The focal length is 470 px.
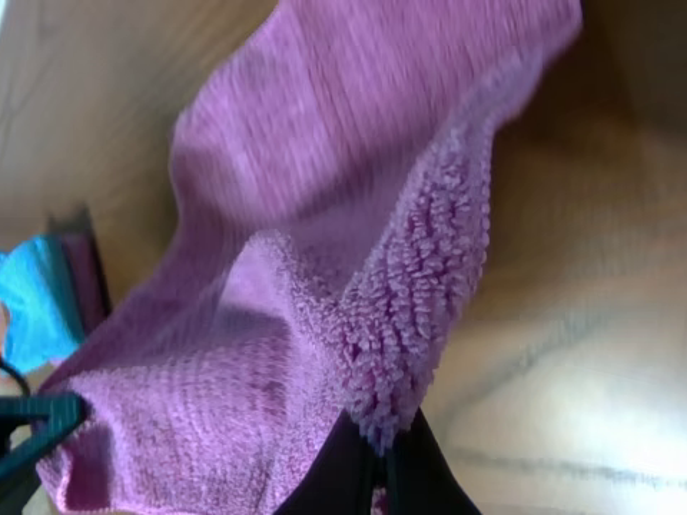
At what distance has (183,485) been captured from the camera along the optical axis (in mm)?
212

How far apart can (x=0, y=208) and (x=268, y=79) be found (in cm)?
72.9

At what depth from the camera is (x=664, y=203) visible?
0.474 ft

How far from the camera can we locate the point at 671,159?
0.464ft

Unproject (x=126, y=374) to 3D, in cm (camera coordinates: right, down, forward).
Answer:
(-10.4, 5.6, 23.2)

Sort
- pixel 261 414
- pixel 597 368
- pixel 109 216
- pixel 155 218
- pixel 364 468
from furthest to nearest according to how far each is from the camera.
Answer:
pixel 109 216 > pixel 155 218 > pixel 261 414 > pixel 597 368 > pixel 364 468

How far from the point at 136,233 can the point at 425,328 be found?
401mm

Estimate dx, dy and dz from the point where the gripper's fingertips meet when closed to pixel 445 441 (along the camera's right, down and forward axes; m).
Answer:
(0.043, 0.055, 0.127)

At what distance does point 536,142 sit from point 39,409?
0.863ft

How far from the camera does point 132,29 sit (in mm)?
387

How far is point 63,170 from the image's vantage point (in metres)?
0.547

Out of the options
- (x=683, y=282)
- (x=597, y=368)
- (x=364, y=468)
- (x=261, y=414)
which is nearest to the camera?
(x=364, y=468)

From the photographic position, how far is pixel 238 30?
290 millimetres

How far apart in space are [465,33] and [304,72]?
3.72 inches

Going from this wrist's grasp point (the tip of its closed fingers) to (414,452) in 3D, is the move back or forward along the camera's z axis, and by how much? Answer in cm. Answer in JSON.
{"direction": "back", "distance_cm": 2.9}

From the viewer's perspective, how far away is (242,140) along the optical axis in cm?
28.9

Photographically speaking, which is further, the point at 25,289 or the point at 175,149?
the point at 25,289

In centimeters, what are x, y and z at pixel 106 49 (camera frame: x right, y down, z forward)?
(-20.9, -18.5, 42.5)

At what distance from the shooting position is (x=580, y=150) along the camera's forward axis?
161mm

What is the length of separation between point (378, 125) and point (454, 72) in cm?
4.5

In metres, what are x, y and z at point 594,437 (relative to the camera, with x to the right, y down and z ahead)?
(0.096, 0.069, 0.170)

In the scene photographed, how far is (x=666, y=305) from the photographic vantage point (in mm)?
148

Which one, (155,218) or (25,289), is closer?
(155,218)

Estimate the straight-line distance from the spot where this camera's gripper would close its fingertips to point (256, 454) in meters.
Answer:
0.114

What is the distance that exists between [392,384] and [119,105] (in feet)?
1.394

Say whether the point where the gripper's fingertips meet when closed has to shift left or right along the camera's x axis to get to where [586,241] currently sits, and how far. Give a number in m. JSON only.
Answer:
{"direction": "right", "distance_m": 0.082}
